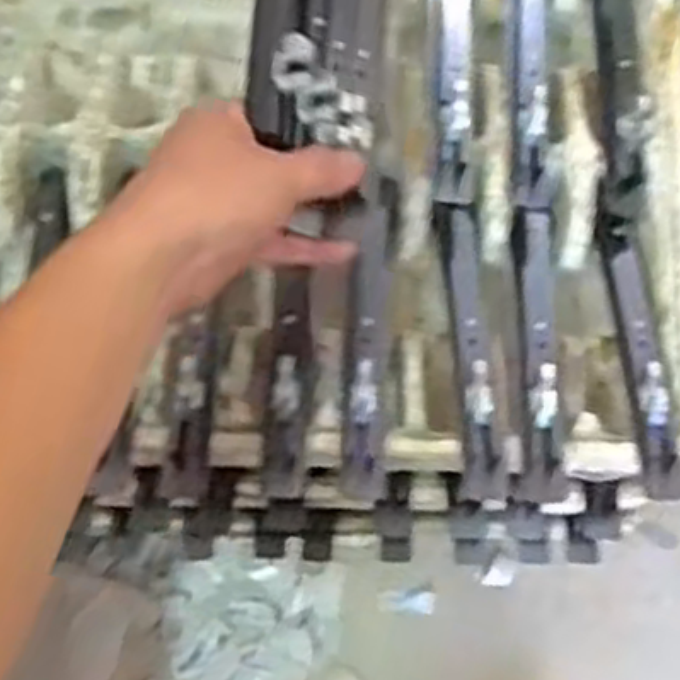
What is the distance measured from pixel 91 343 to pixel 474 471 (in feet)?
0.772

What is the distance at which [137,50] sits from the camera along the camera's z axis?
70.1cm

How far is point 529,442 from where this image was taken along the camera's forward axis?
581 mm

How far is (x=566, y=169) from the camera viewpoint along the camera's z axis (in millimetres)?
639

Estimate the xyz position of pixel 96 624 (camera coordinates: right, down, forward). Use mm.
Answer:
(-201, 236, 958)

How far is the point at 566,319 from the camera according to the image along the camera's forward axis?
669 millimetres

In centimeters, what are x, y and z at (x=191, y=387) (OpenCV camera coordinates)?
(-7.5, 2.4, 58.1)

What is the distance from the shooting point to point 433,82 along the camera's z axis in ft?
2.124

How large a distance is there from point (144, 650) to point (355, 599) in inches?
7.13

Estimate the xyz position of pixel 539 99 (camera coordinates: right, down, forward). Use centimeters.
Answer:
(11.4, -13.7, 63.0)

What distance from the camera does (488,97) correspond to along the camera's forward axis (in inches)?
25.65

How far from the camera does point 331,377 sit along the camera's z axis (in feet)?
2.056

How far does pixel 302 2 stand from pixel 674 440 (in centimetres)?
29.5

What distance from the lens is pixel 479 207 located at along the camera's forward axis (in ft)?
2.092

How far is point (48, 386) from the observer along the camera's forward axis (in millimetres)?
407

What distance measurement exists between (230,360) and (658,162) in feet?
0.872
